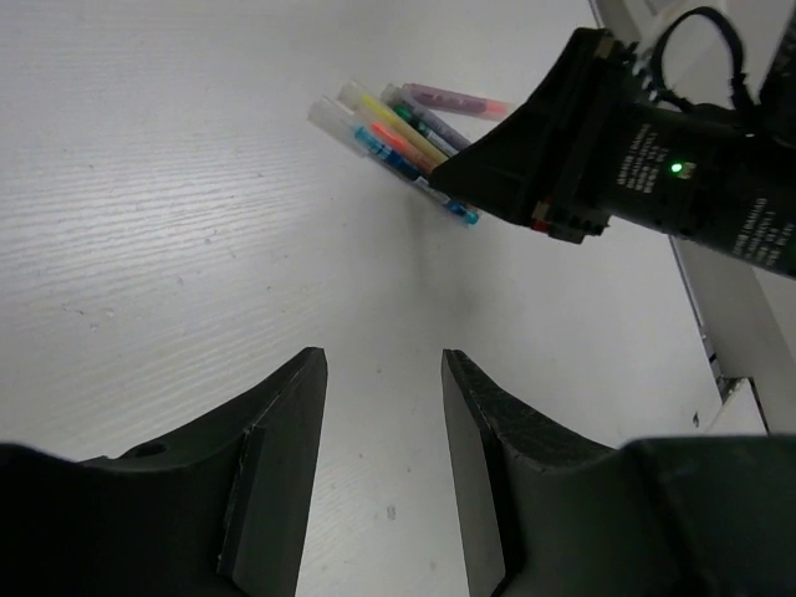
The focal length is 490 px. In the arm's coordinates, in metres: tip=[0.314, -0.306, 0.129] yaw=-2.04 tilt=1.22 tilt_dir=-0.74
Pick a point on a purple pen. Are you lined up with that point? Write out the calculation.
Purple pen: at (485, 108)
Spot straight below the gripper: (248, 386)
Gap right in the image: about 0.171 m
Gap up in the image: about 0.226 m
Image right, in the arm's axes = (cos(yaw), sin(yaw)) = (cos(-2.04), sin(-2.04)) = (-0.452, -0.892)
Image up, in the arm's axes = (-sin(yaw), cos(yaw)) = (0.892, -0.452)
Move = gap right * image right + gap up * image up = 0.171 * (-0.452, -0.892) + 0.226 * (0.892, -0.452) = (0.124, -0.255) m
New position = tip + move = (0.314, -0.306) + (0.124, -0.255) = (0.438, -0.561) m
Distance to move = sqrt(0.124^2 + (-0.255)^2) = 0.284 m
Lined up (within 0.02 m)? 0.284 >= 0.02, so no
